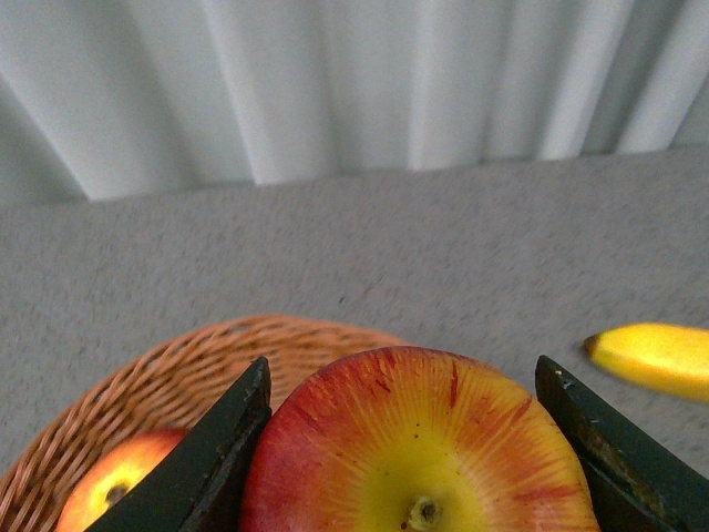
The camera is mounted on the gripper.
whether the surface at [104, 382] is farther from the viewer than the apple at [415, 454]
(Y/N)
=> Y
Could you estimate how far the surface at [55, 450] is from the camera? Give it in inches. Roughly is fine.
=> ~7 inches
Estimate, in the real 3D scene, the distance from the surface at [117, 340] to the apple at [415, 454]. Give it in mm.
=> ~280 millimeters
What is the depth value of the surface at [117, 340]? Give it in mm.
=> ~295 millimeters
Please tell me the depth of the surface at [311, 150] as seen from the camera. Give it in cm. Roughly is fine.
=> ~38 centimeters
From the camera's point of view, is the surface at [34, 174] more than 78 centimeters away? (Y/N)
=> N
